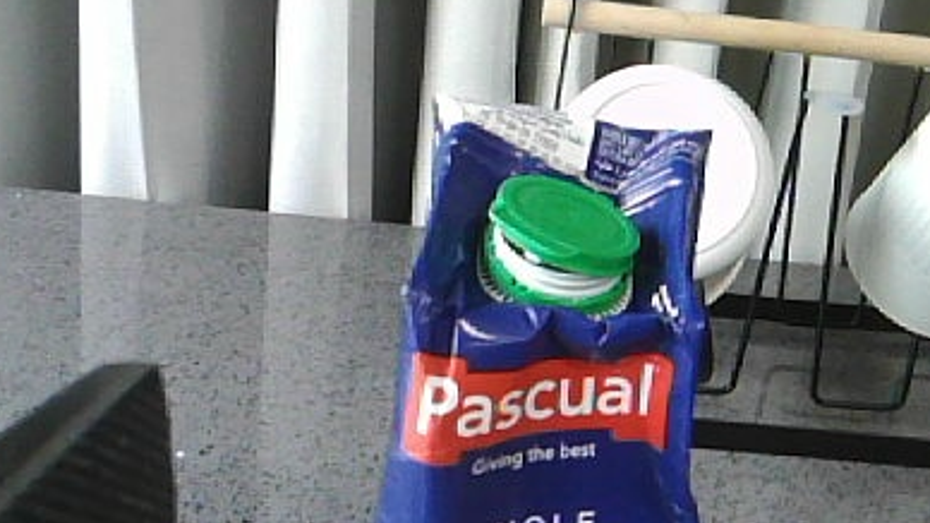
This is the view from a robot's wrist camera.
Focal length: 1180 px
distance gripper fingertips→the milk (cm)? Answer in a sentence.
Distance from the claw tips to the milk is estimated at 11.7 centimetres.
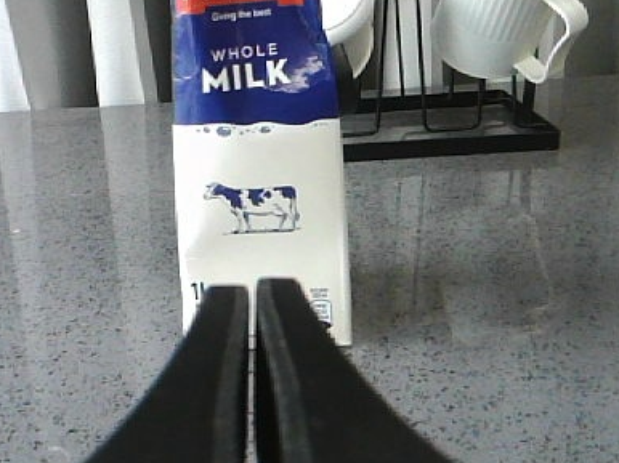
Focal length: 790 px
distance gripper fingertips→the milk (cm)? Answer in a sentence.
Distance from the claw tips to the milk is estimated at 19.8 centimetres.
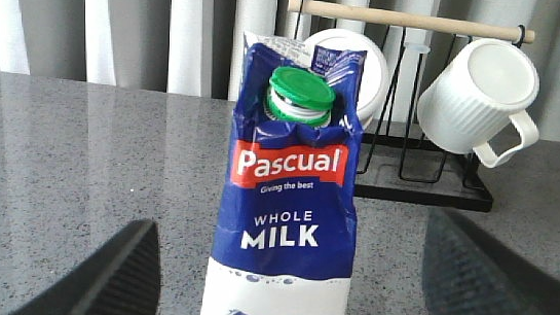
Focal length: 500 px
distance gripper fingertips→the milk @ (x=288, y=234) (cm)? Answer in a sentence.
Distance from the claw tips to the milk @ (x=288, y=234) is estimated at 11.4 centimetres.
